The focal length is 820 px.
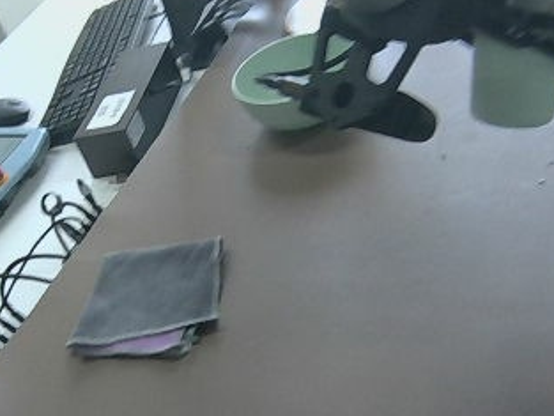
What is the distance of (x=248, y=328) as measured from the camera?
0.705 metres

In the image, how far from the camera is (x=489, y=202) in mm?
761

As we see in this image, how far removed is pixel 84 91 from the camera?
1239 mm

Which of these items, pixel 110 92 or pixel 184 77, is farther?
pixel 184 77

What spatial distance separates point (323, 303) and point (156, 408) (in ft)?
0.547

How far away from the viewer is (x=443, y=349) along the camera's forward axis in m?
0.630

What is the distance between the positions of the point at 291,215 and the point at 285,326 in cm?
16.3

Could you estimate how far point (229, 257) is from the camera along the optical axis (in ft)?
2.619

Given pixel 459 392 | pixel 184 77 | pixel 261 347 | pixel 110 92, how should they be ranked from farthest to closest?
pixel 184 77 → pixel 110 92 → pixel 261 347 → pixel 459 392

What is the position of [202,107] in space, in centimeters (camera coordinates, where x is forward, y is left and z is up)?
(108.4, 9.8, 13.2)

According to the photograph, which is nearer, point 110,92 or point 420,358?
point 420,358

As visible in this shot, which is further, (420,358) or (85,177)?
(85,177)

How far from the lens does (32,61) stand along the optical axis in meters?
1.444

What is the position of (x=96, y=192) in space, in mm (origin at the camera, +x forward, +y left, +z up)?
(1034, 229, 21)

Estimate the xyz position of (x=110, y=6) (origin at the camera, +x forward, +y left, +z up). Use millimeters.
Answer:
(1529, 309, 374)

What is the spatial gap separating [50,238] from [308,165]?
32.5 cm

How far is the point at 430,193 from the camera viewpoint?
79.5cm

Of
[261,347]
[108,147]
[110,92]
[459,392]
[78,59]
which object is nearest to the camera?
[459,392]

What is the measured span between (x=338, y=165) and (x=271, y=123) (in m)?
0.108

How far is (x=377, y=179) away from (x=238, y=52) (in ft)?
1.407

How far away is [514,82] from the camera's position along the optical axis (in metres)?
0.502

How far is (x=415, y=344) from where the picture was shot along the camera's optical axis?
641 millimetres

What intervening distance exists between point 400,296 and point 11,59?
104.7 centimetres
